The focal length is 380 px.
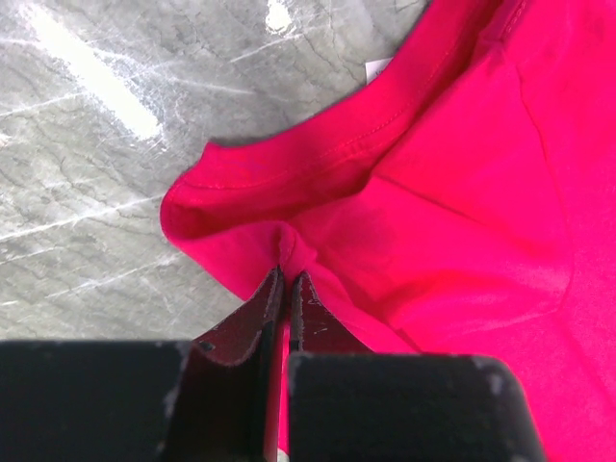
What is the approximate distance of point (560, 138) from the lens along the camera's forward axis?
0.625 ft

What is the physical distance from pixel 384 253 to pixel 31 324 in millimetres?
196

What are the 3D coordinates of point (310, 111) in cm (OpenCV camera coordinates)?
(0.2, -5.5, 17.0)

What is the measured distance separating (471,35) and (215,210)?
13.8 centimetres

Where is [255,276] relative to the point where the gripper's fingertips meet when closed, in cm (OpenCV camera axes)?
(-1.8, 0.3, 2.9)

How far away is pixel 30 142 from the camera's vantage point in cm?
15.6

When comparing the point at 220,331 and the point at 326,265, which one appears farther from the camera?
the point at 326,265

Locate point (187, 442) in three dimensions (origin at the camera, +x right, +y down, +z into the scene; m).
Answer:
(-0.012, 0.021, 0.037)

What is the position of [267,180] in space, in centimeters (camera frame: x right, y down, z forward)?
(-1.9, -2.5, 18.0)

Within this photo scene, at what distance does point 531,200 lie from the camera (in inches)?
8.00

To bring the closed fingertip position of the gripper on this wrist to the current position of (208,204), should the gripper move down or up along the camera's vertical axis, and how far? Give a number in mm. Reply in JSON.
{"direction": "up", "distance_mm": 32}

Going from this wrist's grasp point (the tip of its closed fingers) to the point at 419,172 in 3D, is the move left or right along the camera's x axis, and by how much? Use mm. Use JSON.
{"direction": "right", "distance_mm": 61}

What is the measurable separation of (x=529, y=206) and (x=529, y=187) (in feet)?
0.039

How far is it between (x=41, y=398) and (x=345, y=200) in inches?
6.37

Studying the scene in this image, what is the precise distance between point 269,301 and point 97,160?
11.3 centimetres

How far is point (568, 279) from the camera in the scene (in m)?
0.236

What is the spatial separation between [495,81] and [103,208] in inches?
7.36

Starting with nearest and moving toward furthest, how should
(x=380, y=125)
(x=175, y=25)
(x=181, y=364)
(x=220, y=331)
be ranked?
(x=181, y=364) → (x=220, y=331) → (x=175, y=25) → (x=380, y=125)

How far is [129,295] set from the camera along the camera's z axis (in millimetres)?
204

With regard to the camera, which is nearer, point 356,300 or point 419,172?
point 419,172

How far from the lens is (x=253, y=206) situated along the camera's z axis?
185 millimetres

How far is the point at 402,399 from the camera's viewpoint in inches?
1.20

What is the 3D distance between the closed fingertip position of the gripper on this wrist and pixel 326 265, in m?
0.053

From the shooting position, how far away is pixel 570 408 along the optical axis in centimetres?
32.3

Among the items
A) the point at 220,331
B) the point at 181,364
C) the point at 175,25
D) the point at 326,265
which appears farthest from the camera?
the point at 326,265

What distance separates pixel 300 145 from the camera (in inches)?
6.88
